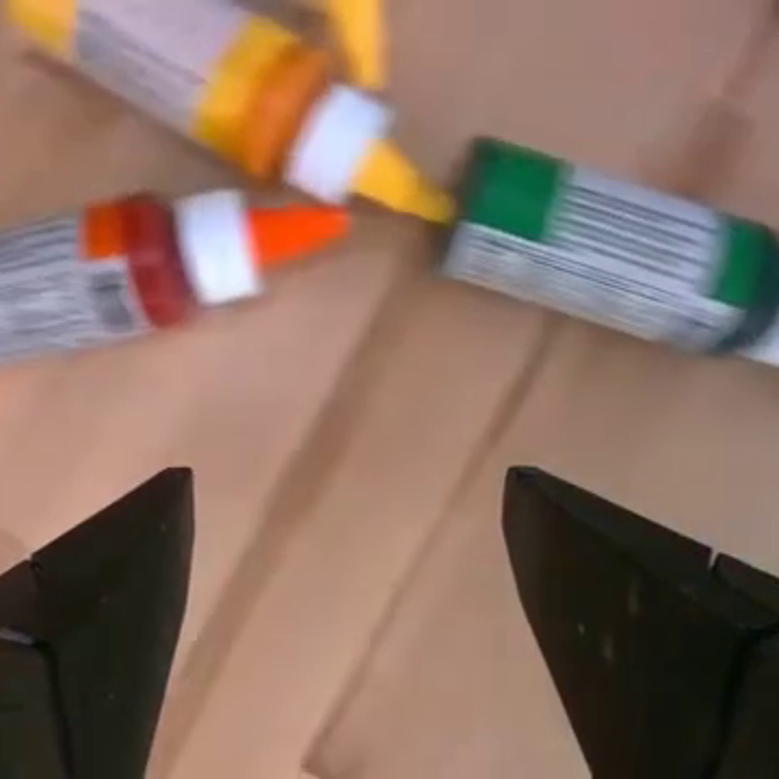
Q: On a mirror-reversed display of this view, which side of the orange-capped bottle @ <72, 282> would the green bottle @ <576, 241> show up on, left or right?
A: Left.
Q: Viewing this photo the right way up, on which side of the white cap @ <347, 122> does the green bottle @ <576, 241> appear: left or right?
A: Right.
Q: On a mirror-reversed display of this view, which side of the white cap @ <347, 122> would the orange-capped bottle @ <72, 282> show up on, right or left?
A: Right.
